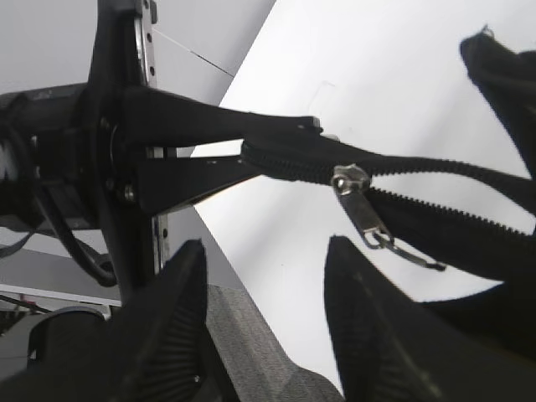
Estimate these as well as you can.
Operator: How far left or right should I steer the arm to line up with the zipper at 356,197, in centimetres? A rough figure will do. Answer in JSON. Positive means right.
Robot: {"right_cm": 3}
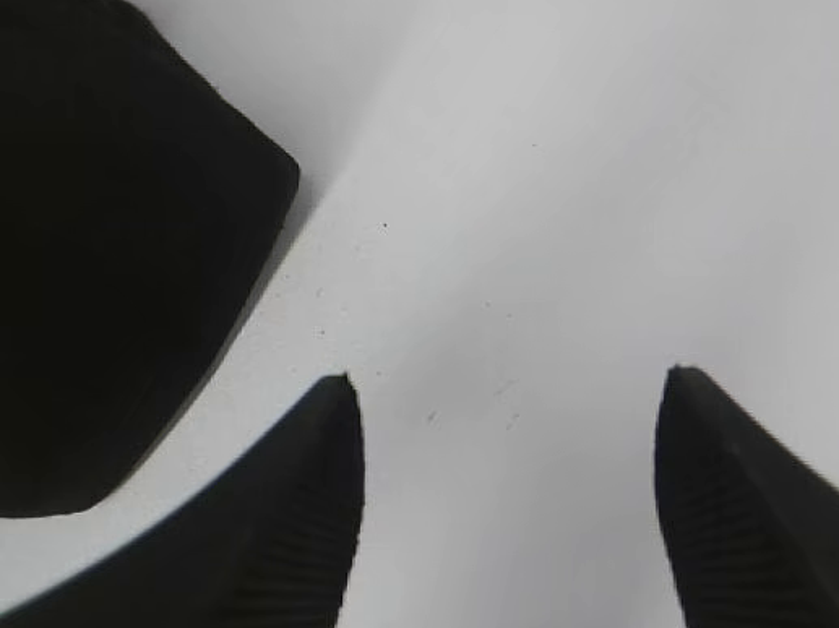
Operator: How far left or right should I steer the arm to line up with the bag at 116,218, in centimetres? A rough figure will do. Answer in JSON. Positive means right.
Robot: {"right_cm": -10}
